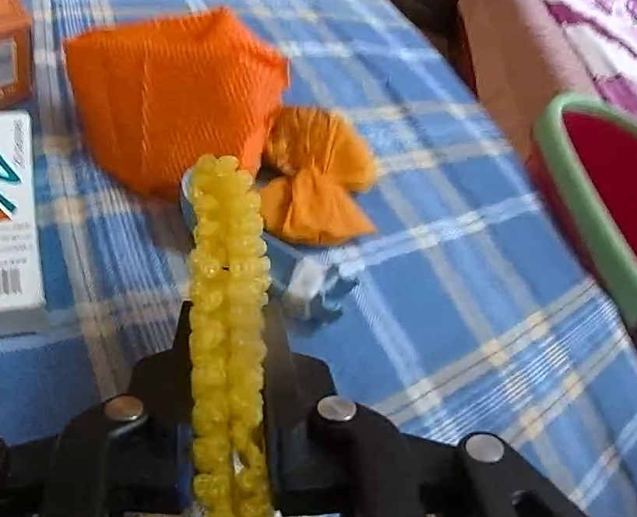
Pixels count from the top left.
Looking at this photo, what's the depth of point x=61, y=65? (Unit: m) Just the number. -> 0.206
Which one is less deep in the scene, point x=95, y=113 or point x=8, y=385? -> point x=8, y=385
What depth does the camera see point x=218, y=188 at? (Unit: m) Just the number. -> 0.103
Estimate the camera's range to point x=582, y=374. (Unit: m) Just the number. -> 0.219
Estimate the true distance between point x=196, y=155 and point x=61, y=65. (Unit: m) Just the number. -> 0.113
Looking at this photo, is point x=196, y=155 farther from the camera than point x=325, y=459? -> Yes.
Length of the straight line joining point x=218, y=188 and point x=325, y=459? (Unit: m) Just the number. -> 0.062
